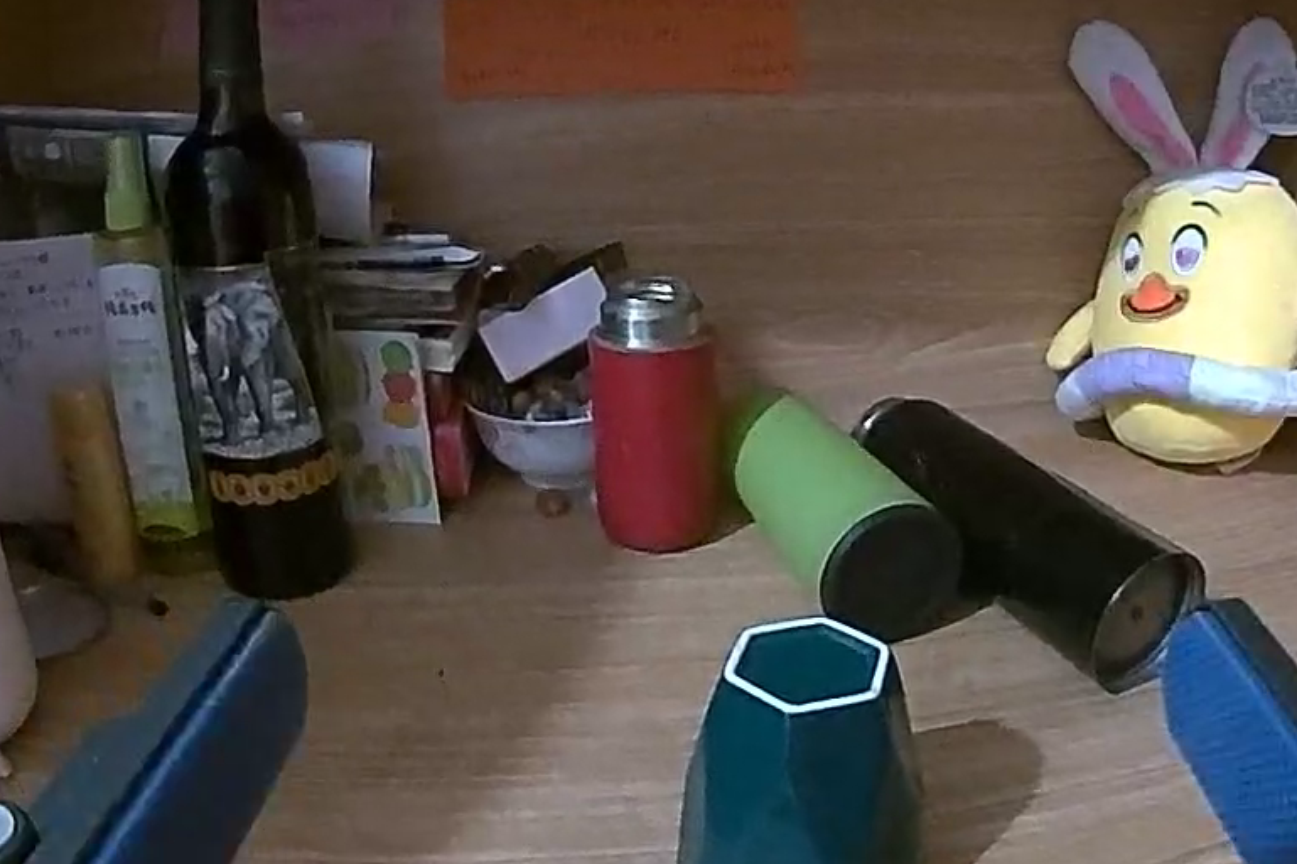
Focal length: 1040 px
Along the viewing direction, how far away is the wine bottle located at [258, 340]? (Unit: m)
0.411 m
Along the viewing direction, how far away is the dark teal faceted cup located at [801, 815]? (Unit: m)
0.247 m
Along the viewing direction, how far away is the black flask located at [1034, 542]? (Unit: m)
0.407 m
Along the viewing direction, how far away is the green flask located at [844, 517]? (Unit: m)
0.419 m
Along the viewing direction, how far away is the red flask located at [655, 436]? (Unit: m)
0.488 m
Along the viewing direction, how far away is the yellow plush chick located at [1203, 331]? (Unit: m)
0.535 m
